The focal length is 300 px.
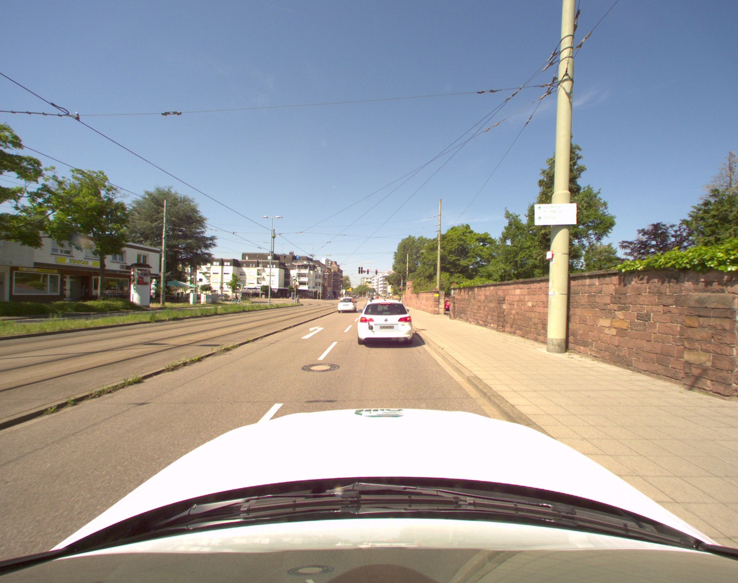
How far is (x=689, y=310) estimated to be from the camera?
4.53 meters

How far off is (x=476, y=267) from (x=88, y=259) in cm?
5103

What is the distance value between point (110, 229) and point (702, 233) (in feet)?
133

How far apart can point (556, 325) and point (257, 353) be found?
26.8 ft

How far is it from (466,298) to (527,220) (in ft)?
29.2

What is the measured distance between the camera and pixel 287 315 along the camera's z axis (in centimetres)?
2420

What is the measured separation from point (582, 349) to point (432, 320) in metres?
10.8

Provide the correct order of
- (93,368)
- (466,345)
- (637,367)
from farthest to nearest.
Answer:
(466,345) > (93,368) > (637,367)

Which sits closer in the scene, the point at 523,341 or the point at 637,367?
the point at 637,367

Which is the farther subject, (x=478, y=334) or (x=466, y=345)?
(x=478, y=334)

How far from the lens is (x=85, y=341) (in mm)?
9546

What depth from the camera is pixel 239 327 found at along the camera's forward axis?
14.7m

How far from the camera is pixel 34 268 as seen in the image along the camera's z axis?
27113mm

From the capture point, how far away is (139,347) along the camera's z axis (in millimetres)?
8708

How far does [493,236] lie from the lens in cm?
5146

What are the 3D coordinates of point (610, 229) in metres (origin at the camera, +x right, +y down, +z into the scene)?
(27.48, -6.96, 33.29)

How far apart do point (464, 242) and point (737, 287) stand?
46007 mm

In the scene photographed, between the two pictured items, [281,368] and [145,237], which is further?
[145,237]

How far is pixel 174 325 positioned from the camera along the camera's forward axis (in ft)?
48.4

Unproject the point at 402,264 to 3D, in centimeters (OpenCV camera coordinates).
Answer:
(683, -543, 6045)

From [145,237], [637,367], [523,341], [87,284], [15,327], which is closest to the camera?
[637,367]

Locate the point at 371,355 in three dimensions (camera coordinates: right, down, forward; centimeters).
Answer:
(7, 163, 761)

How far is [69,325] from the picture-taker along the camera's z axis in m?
11.6
